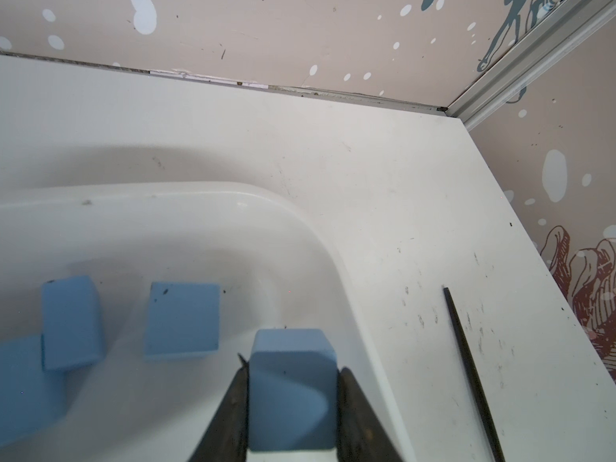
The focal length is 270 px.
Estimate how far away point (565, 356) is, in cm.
27.8
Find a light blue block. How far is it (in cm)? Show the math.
Position in the image: (292, 361)
Endpoints: (248, 390), (336, 390)
Span in pixels = 336 − 248 = 88 px
Actual span ≈ 2.8 cm
Distance from the camera = focal length × actual span ÷ span in pixels = 270 × 2.8 ÷ 88 = 8.6 cm
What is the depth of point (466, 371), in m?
0.213
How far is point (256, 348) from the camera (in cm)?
9.1
